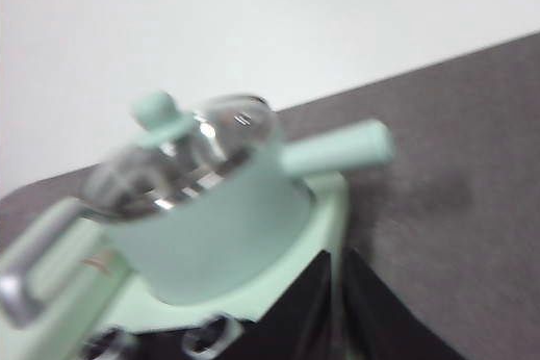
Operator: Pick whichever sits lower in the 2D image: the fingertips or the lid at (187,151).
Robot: The fingertips
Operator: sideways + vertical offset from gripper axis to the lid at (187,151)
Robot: Left: 113 millimetres / down: 58 millimetres
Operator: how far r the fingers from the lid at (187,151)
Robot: Around 266 millimetres
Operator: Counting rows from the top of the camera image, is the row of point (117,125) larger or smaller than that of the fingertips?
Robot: Smaller
